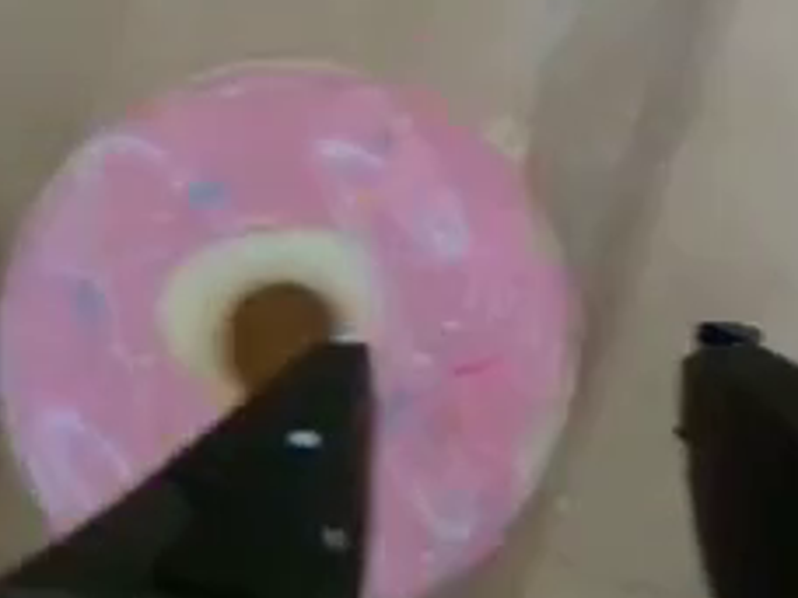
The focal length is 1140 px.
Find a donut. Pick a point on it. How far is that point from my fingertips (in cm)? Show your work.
Where the fingertips would meet: pixel (529, 363), depth ≈ 10.9 cm
Donut: pixel (285, 218), depth ≈ 15.6 cm
Ahead = object depth - fingertip depth = 15.6 - 10.9 = 4.7 cm
Right of the fingertips ≈ -2.9 cm
Down from the fingertips ≈ -1.2 cm
Distance = √(ahead² + right² + down²) = √(4.7² + (-2.9)² + (-1.2)²) = 5.7 cm
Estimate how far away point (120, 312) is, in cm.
15.5
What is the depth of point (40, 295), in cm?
15.5
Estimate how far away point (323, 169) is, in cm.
15.6
